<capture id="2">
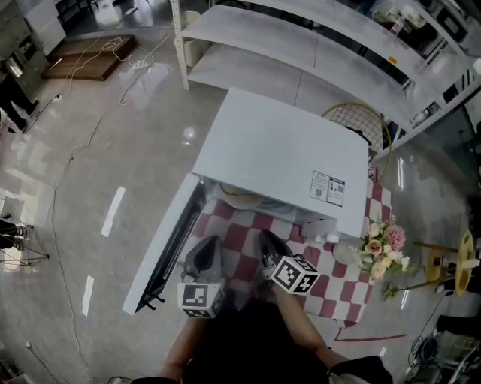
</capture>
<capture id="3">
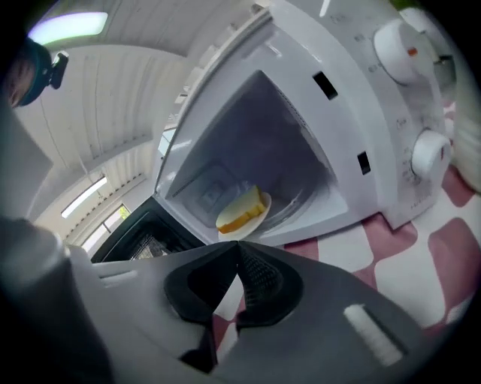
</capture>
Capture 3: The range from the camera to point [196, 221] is 10.1 inches.
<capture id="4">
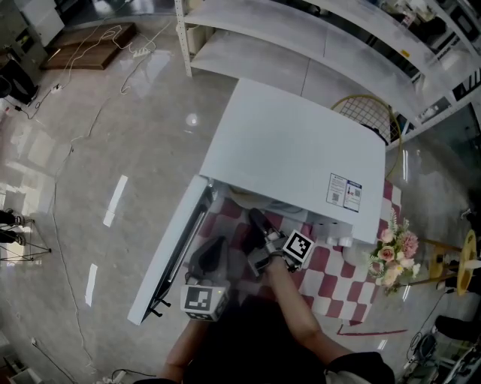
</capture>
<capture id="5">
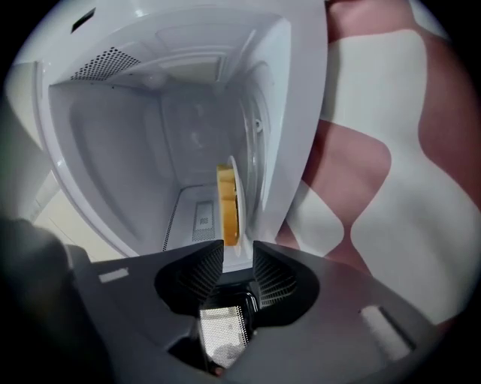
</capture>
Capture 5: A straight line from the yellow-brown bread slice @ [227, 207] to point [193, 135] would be 9.7 inches long.
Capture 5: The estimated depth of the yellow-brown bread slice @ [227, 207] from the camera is 5.3 inches.
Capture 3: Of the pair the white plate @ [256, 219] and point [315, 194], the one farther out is the white plate @ [256, 219].
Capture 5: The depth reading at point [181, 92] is 8.1 inches.
